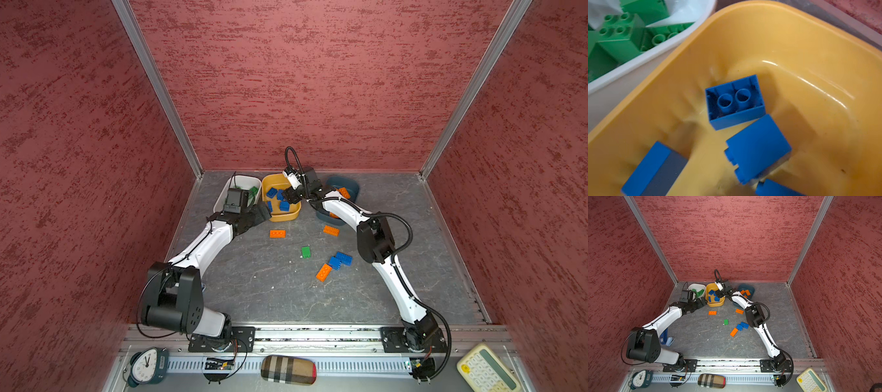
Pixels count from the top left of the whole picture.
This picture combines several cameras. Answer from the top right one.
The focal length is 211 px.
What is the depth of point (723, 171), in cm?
17.8
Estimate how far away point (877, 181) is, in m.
0.127
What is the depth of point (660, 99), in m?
0.160
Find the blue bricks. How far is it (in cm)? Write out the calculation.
Location: (757, 144)
Opposite edges: (734, 164), (781, 132)
Size in the image = sqrt((781 - 734)^2 + (164 - 132)^2) = 57 px
True size ≈ 4.1 cm
Depth = focal length * true size / size in the image = 211 * 4.1 / 57 = 15.2 cm
